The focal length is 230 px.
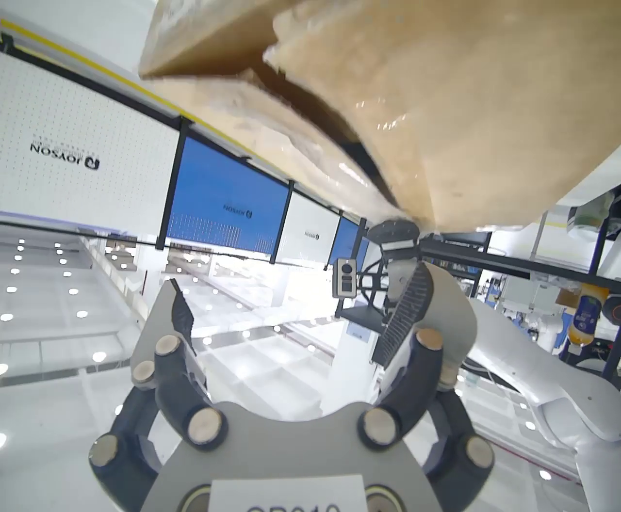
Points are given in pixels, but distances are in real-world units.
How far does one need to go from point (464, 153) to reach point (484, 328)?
0.351m

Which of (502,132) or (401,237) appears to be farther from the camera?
(401,237)

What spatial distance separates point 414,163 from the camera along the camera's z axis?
0.132 metres

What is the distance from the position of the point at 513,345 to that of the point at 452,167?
368mm

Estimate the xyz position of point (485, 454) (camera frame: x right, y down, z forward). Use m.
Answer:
(0.053, 0.055, 0.063)

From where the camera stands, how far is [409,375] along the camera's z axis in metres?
0.070

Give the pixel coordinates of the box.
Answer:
(461,97)

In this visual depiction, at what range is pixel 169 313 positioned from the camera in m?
0.096

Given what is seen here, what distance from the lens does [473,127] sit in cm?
9.3

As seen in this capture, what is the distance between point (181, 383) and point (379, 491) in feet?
0.190

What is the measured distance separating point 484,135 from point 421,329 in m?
0.091

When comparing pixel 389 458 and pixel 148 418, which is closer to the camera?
pixel 389 458

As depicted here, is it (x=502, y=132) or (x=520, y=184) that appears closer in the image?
(x=502, y=132)

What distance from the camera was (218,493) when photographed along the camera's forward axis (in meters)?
0.046

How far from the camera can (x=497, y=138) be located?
0.315 ft

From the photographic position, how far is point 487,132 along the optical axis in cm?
9.4

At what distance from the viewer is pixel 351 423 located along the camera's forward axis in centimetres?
6.0

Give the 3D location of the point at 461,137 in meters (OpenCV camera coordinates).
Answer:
(0.073, -0.057, 0.102)
